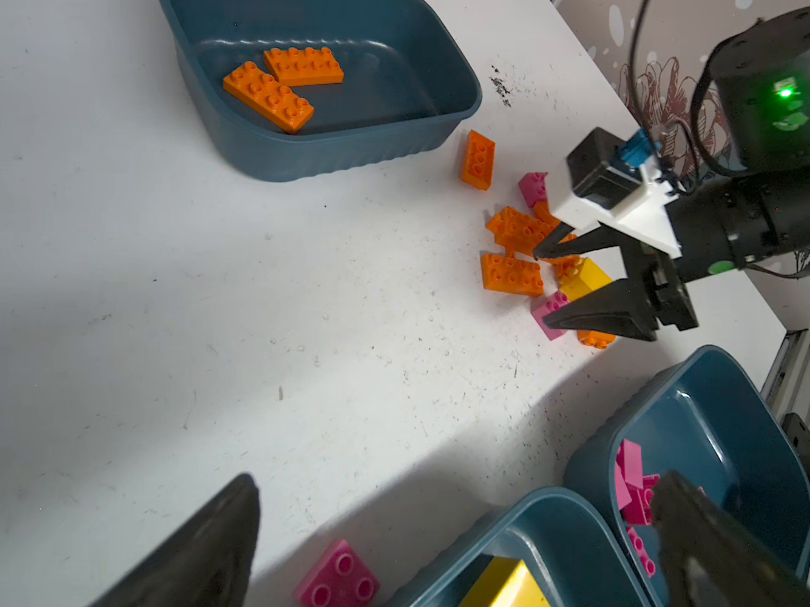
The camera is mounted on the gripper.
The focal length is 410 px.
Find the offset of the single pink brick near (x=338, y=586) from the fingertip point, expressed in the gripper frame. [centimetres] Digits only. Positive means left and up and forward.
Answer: 6.1, -15.5, 6.0
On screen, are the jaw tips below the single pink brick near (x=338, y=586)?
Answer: no
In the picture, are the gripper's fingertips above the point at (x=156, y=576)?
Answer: yes
